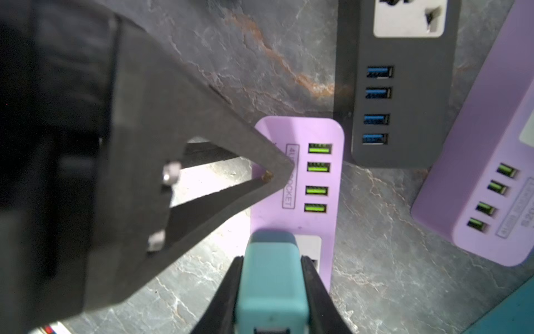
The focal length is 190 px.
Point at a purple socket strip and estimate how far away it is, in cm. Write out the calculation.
Location: (279, 212)
Edge pixels: (262, 200), (338, 204)
Size in pixels = sqrt((338 - 262)^2 + (204 - 200)^2) = 76 px
Actual size ≈ 4.1 cm
Depth = focal length * actual size / size in pixels = 190 * 4.1 / 76 = 10.2 cm
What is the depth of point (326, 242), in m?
0.106
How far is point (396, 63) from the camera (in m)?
0.093
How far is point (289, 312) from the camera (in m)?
0.062
